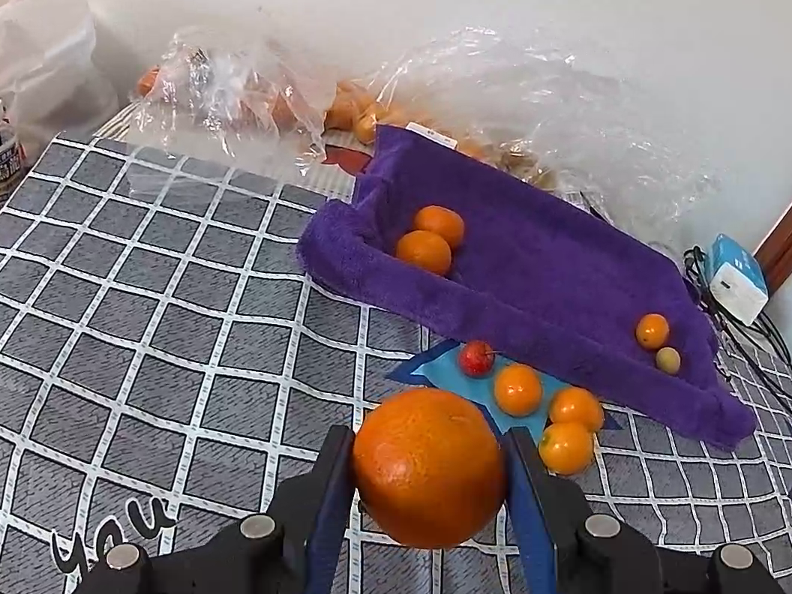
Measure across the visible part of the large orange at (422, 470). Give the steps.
Physical size ≈ 3.5 cm
Endpoints: (364, 506), (491, 430)
Size in the image = √((491 − 364)² + (506 − 430)²) = 148 px
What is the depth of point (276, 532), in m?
0.072
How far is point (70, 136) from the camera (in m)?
0.275
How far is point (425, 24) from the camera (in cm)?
45.7
